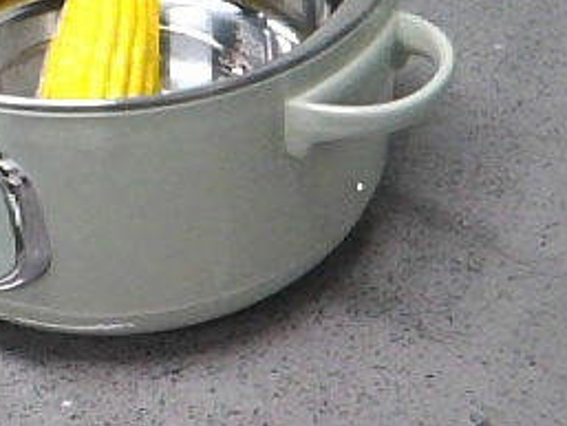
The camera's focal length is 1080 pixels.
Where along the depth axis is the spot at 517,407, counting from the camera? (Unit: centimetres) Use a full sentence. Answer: The spot at 517,407 appears at a camera distance of 43.9cm.
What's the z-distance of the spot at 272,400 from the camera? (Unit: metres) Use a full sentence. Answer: Looking through the camera, the spot at 272,400 is about 0.436m away.
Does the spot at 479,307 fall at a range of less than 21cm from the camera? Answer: no
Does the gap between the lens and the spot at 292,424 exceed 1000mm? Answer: no
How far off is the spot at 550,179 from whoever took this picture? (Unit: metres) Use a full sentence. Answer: The estimated depth of the spot at 550,179 from the camera is 0.539m.
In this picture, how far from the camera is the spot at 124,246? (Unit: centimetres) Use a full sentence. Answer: From the viewpoint of this photo, the spot at 124,246 is 39.2cm away.
